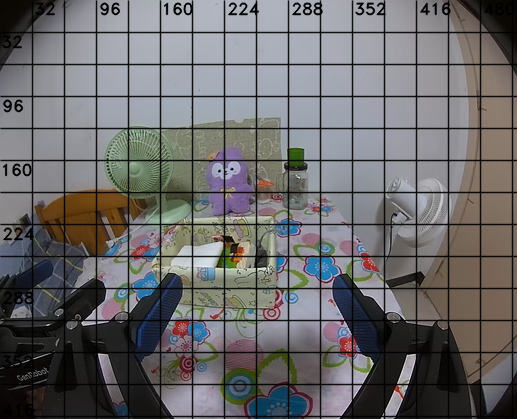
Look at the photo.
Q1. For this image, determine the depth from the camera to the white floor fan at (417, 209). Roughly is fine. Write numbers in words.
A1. fifty-five centimetres

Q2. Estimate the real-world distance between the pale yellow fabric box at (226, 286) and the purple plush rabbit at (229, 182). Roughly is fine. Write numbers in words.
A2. thirty-eight centimetres

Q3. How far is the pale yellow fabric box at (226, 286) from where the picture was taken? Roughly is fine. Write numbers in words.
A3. twenty-eight centimetres

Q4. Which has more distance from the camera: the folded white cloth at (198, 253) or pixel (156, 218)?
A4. pixel (156, 218)

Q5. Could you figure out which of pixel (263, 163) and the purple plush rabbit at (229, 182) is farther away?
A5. pixel (263, 163)

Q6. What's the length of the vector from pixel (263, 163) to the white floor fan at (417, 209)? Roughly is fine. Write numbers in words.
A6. sixty centimetres

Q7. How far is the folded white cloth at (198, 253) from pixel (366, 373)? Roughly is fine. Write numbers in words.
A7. thirty-three centimetres

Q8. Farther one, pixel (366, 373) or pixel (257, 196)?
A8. pixel (257, 196)

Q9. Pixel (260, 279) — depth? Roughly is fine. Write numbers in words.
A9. twenty-seven centimetres

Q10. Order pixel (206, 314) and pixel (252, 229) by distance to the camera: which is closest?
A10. pixel (206, 314)

